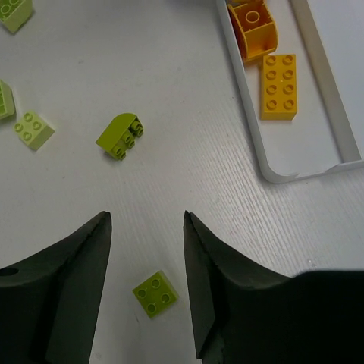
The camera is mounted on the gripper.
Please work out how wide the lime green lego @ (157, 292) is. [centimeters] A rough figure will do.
Around 3 centimeters.
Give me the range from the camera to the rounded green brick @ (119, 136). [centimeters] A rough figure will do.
Around 30 centimeters.
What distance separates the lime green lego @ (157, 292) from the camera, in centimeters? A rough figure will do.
Around 28 centimeters.
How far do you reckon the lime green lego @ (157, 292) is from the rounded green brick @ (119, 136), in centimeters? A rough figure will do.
Around 16 centimeters.
